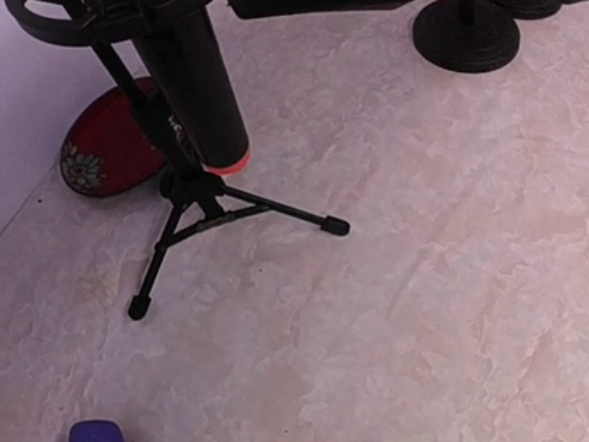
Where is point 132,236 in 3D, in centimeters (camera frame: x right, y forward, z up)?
(-15.1, 46.0, -1.3)

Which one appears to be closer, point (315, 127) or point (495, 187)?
point (495, 187)

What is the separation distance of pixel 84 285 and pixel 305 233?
0.691 ft

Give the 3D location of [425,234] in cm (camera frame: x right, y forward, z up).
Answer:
(10.3, 39.3, -1.0)

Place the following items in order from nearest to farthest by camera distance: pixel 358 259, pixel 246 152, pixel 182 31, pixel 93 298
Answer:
pixel 182 31
pixel 246 152
pixel 358 259
pixel 93 298

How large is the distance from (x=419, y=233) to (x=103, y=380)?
28.6 cm

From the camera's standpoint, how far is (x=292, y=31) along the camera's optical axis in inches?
21.89

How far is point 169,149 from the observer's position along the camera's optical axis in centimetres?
34.2

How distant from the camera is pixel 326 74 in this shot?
50.8 cm

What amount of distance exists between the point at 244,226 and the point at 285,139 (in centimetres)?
9.6

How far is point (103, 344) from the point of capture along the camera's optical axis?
1.339 ft

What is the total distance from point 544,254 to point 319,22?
1.165ft

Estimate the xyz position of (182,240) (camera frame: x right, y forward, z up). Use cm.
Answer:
(-9.8, 44.3, -1.7)

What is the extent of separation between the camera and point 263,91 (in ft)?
1.69

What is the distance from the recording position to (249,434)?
1.130ft

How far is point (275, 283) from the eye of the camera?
40.1cm

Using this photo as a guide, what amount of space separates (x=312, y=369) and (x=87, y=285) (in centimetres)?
22.7

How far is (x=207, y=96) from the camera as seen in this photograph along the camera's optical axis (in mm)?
248

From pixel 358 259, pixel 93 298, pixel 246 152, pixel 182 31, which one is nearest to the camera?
pixel 182 31

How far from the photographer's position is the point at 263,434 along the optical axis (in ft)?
1.12

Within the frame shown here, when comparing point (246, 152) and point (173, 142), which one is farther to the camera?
point (173, 142)

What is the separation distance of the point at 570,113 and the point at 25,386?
1.844ft

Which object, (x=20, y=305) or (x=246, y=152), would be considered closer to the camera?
(x=246, y=152)
